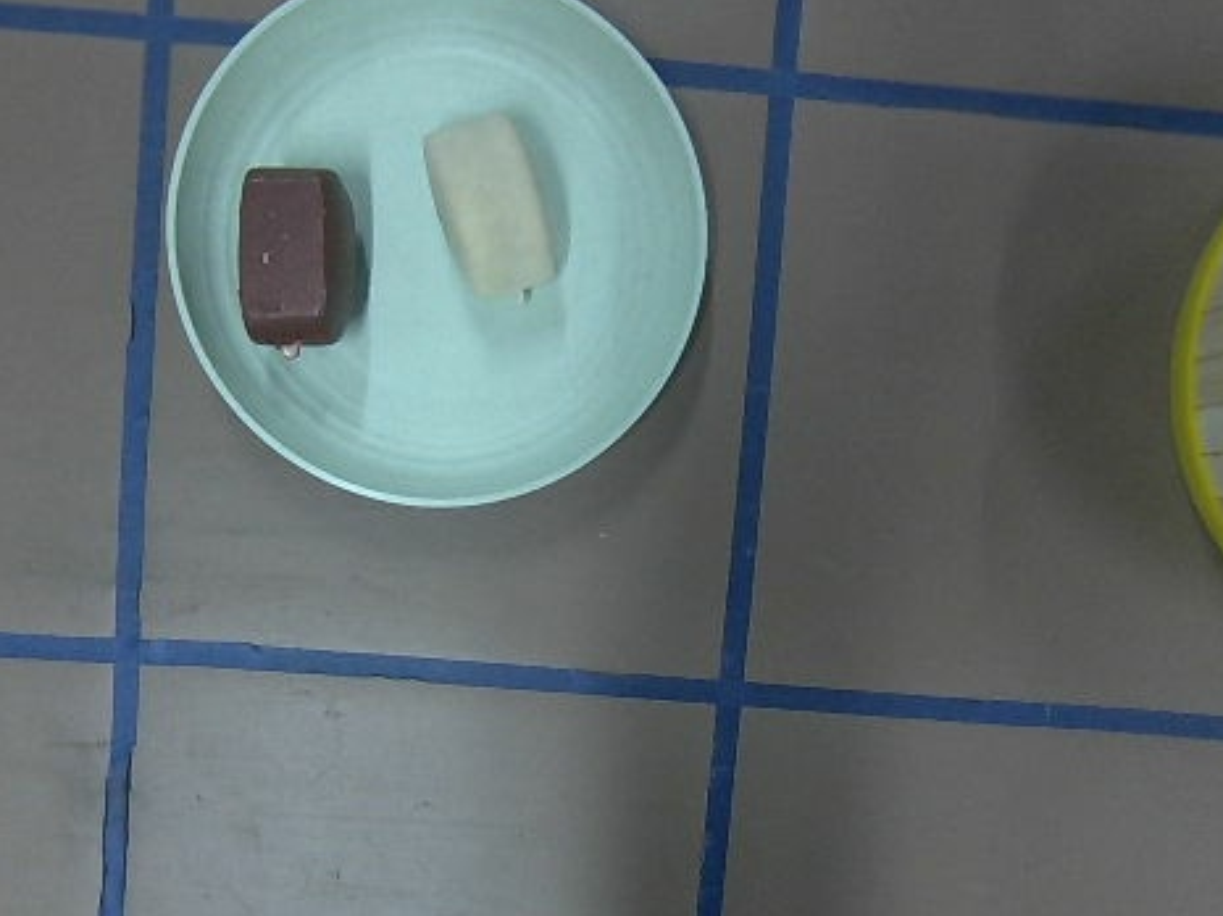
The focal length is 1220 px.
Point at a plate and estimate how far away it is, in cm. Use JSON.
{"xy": [427, 419], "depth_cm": 47.6}
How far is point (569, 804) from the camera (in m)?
0.49
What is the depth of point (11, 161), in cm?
46.9
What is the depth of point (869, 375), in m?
0.48
